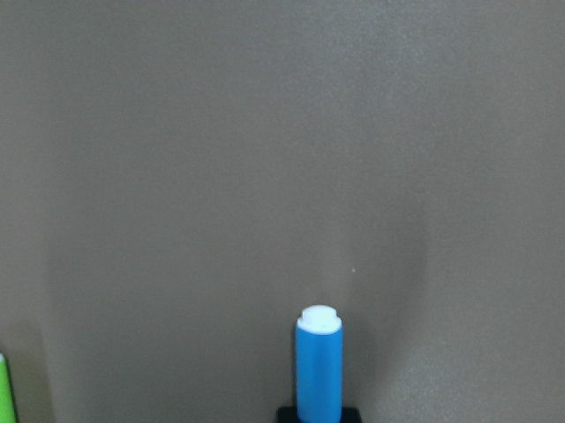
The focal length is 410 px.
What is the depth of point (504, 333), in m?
0.144
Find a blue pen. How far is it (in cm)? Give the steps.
Location: (319, 325)
Opposite edges: (297, 363), (341, 363)
Span in the image = 341 - 297 = 44 px
Real span ≈ 1.4 cm
Depth = focal length · real span / span in the image = 410 · 1.4 / 44 = 13.0 cm
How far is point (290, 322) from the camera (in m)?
0.144
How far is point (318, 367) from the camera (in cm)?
12.5
